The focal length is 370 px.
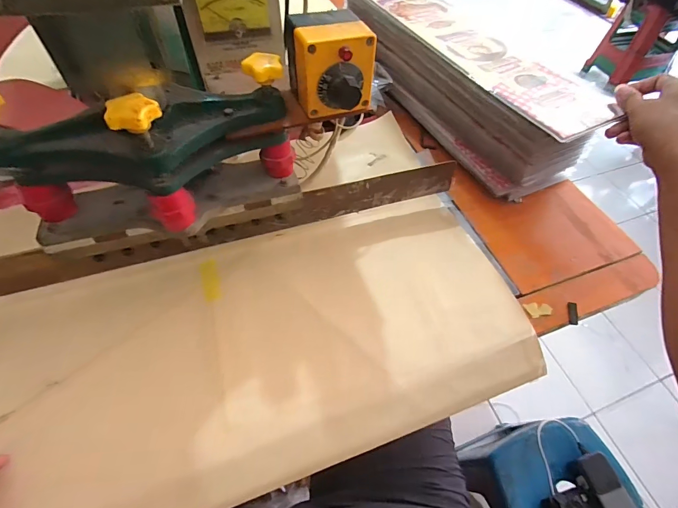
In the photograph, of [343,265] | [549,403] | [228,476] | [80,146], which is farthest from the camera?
[549,403]

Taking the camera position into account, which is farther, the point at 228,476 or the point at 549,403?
the point at 549,403

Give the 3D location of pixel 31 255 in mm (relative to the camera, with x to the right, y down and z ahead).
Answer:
(-329, 1, 418)

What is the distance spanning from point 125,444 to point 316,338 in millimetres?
214

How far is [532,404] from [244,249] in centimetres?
115.5

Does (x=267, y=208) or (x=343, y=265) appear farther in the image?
(x=343, y=265)

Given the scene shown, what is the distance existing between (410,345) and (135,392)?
30.5 cm

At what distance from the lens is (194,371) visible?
42.3 cm

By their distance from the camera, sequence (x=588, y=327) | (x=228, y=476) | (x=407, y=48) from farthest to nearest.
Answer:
1. (x=588, y=327)
2. (x=407, y=48)
3. (x=228, y=476)

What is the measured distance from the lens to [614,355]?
130.6 centimetres

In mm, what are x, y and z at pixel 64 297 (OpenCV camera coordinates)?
(-332, 51, 471)

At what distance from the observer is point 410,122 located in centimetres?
67.8

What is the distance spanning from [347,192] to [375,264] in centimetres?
10.6

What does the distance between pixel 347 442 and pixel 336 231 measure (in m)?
0.27

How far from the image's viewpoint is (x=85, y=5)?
0.24 metres

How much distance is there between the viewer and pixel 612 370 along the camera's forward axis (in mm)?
1316

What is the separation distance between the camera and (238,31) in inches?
20.81

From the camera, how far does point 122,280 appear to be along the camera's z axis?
495mm

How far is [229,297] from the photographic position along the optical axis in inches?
18.77

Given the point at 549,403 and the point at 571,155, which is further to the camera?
the point at 549,403

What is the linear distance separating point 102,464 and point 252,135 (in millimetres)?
358

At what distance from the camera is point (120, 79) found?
292mm

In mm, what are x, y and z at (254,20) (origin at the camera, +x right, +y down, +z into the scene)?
(-122, -340, 529)
